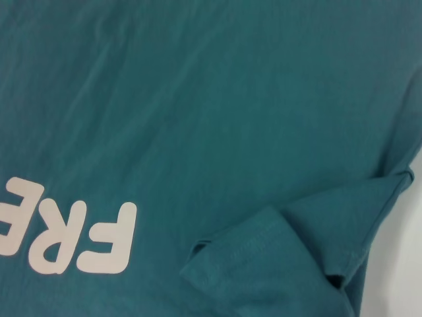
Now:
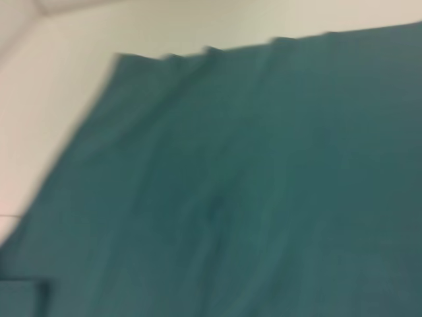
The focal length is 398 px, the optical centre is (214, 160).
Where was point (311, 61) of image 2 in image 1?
out of view
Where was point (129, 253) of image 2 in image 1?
[26, 71]
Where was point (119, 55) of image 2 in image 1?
out of view
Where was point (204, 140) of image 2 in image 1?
out of view
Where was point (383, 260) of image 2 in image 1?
[306, 85]
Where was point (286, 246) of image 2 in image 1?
[207, 69]
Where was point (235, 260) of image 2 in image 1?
[150, 82]
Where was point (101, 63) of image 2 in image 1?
out of view
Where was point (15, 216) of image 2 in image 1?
out of view
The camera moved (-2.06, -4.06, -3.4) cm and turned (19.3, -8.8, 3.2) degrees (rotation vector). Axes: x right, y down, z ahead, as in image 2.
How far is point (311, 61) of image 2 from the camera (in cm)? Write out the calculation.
Match in image 1: out of view, so can't triangulate
Depth by eye: about 53.9 cm
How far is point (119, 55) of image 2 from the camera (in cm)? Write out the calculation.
Match in image 1: out of view, so can't triangulate
Depth by eye: about 72.1 cm
